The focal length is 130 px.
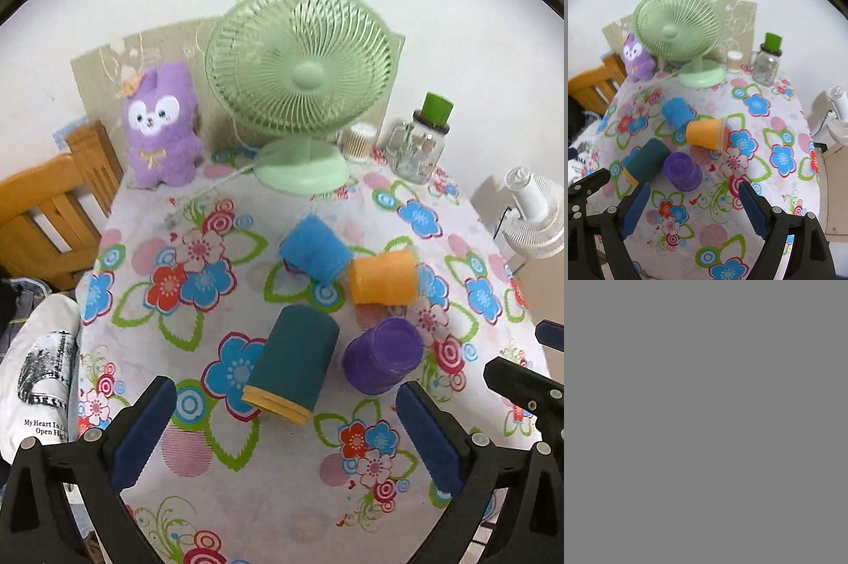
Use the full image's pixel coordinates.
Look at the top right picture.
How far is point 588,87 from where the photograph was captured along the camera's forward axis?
1.693ft

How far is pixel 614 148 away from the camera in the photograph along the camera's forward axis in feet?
1.066

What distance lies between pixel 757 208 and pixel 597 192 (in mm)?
404

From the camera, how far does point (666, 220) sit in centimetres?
23.8

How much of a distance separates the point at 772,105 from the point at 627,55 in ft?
1.806

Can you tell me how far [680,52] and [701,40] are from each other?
2.64 inches

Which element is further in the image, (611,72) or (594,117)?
(594,117)

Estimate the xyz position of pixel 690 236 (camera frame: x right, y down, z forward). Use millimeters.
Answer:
(-33, 200, 223)

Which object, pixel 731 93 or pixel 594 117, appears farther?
pixel 594 117

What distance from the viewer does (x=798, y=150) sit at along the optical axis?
0.997ft

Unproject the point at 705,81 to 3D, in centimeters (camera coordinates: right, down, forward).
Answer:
(-0.5, -19.6, 41.4)

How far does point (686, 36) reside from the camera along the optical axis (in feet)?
0.741

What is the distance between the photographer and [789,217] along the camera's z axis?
65 mm

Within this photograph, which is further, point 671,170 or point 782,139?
point 782,139

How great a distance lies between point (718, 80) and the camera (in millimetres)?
424

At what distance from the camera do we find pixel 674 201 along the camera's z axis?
0.260 meters

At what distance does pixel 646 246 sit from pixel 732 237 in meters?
0.197
